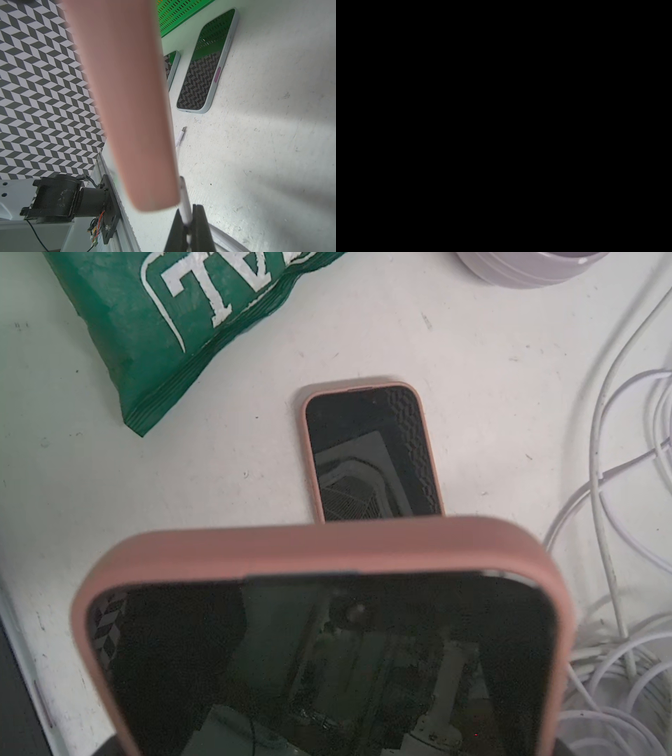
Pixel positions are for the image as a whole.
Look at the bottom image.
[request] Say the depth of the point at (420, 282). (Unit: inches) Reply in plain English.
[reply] From where the picture was taken, the point at (420, 282) is about 12.0 inches away.
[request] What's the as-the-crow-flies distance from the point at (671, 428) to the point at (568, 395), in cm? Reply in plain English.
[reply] Between the point at (671, 428) and the point at (568, 395), the distance is 9.0 centimetres.
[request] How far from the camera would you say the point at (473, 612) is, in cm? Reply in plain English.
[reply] The point at (473, 612) appears at a camera distance of 6.6 centimetres.
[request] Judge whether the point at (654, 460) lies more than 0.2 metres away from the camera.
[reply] Yes.
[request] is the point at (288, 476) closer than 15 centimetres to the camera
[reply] No.
